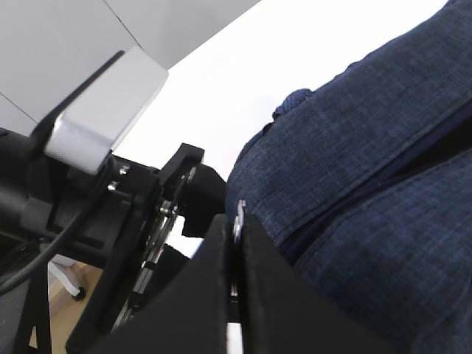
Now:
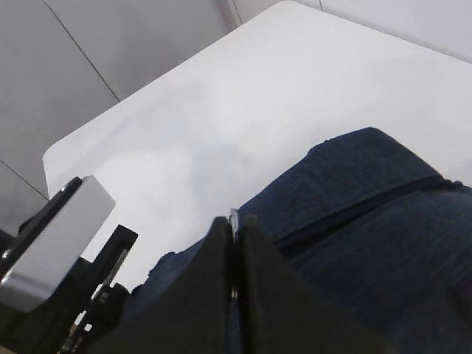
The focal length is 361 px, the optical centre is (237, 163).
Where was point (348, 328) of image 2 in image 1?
on the gripper
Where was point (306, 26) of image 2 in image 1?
out of view
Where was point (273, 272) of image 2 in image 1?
on the gripper
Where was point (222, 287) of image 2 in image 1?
on the gripper
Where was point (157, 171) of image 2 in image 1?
[209, 134]
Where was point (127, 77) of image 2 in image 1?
[175, 46]
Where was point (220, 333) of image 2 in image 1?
on the gripper
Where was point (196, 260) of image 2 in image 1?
on the gripper
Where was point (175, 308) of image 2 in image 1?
on the gripper
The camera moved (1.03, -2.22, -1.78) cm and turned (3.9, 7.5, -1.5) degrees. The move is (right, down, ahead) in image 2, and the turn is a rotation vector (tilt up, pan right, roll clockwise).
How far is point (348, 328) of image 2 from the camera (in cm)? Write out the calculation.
In image 1: it moves with the camera, so can't triangulate
Depth ≈ 6.2 cm
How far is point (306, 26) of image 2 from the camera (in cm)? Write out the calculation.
In image 1: out of view, so can't triangulate
Depth ≈ 70.0 cm
